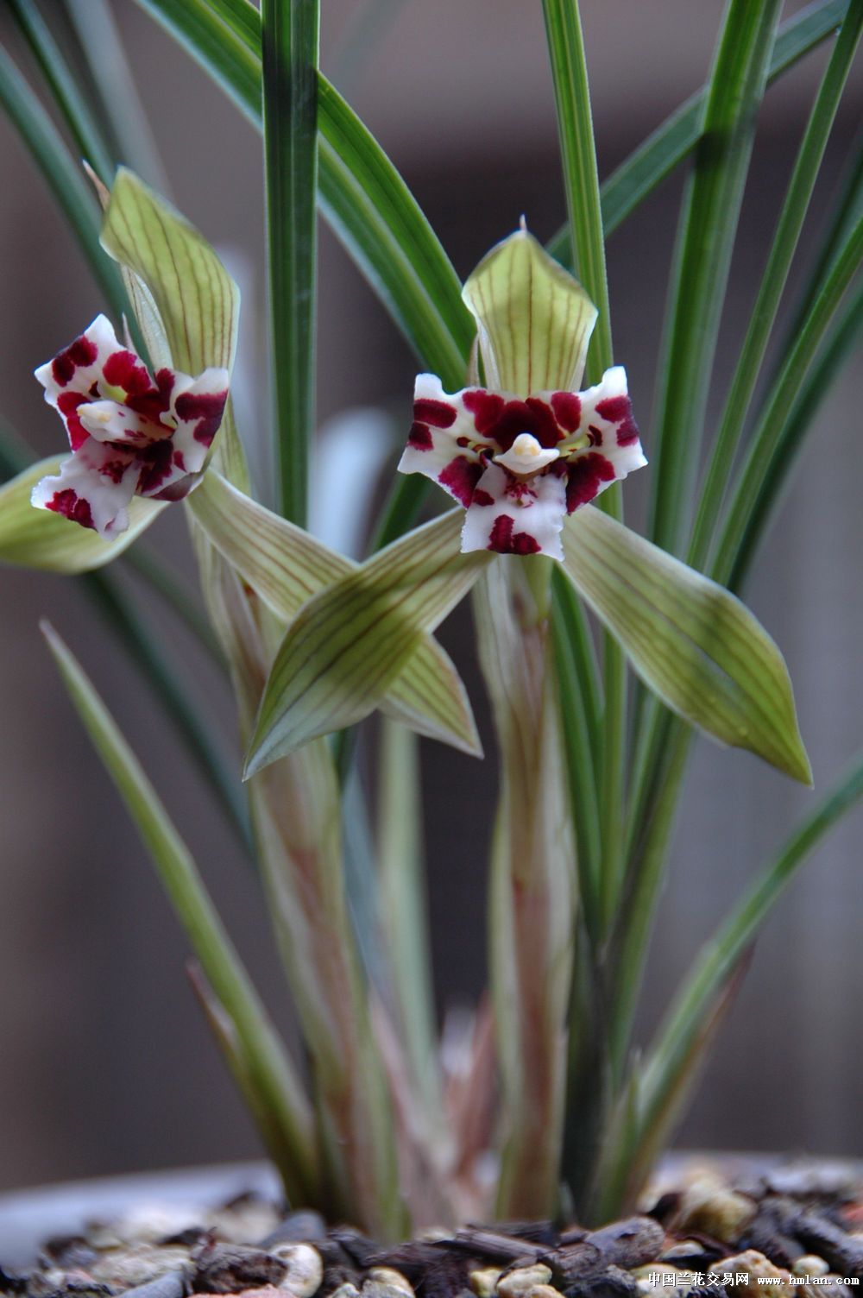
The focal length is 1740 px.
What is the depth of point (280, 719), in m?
0.16
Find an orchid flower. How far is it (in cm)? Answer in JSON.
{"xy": [523, 411], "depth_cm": 16.3}
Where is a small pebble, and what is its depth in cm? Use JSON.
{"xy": [715, 1210], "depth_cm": 18.3}
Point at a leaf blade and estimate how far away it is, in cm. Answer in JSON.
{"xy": [198, 923], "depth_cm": 19.7}
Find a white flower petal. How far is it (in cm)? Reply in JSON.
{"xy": [612, 424], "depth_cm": 16.1}
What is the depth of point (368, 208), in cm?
17.4
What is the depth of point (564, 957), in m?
0.19
